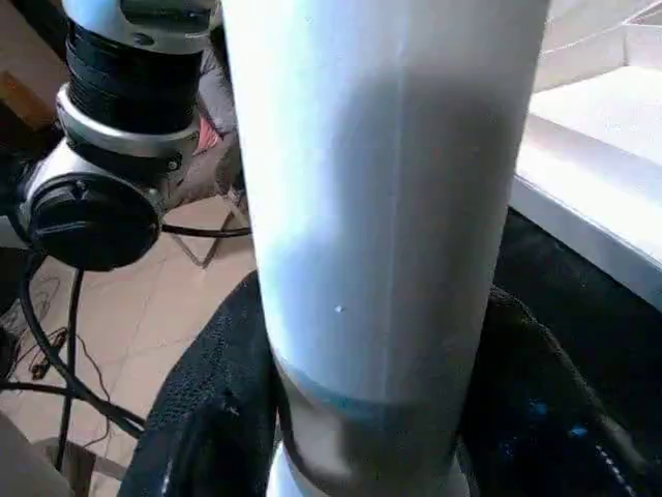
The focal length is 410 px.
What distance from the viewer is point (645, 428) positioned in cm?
16.4

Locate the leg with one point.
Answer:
[383, 207]

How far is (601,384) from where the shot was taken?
0.591 ft

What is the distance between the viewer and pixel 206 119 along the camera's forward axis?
1487 millimetres
